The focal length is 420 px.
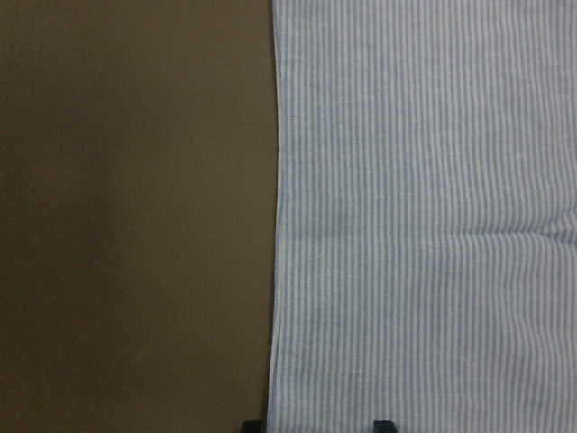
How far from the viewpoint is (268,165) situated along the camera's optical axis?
0.536 ft

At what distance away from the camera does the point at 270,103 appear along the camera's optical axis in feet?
0.542

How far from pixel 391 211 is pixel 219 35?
0.319 feet

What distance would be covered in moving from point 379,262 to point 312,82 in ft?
0.245

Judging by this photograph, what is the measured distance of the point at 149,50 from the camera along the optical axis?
16.6cm

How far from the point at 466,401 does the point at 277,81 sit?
14.2 cm

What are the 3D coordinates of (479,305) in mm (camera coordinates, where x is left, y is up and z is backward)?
(-72, -33, -159)

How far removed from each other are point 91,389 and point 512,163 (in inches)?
7.15

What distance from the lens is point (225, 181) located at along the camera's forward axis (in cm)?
16.3

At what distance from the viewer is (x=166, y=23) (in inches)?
6.57

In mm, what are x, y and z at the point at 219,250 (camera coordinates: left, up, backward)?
(27, -12, -161)

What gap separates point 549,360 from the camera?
0.157 metres

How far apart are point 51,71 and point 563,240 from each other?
21.0 centimetres

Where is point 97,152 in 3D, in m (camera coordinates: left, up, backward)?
(0.074, 0.026, -0.163)

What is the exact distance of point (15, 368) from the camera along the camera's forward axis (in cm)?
15.6

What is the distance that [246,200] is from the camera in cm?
16.2

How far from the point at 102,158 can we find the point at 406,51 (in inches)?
4.96

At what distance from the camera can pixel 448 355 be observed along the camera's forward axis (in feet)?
0.520
